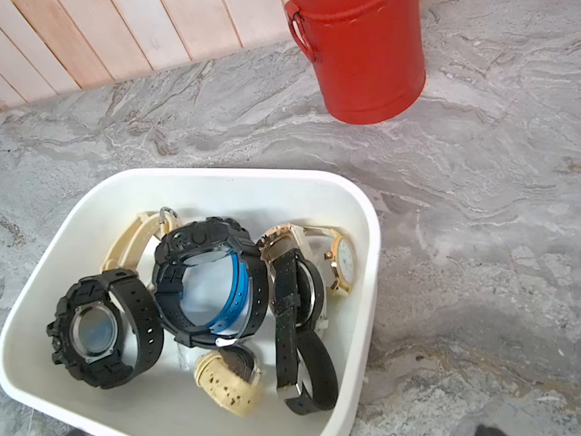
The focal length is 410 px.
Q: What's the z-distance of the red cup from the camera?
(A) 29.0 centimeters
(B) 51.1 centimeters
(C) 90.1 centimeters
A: A
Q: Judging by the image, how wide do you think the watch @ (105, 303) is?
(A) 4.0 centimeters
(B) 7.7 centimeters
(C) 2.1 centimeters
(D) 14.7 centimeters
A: B
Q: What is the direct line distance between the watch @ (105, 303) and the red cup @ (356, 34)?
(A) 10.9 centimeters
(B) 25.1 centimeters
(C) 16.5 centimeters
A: B
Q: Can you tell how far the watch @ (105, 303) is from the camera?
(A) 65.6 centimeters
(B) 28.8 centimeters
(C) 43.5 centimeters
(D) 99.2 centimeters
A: B
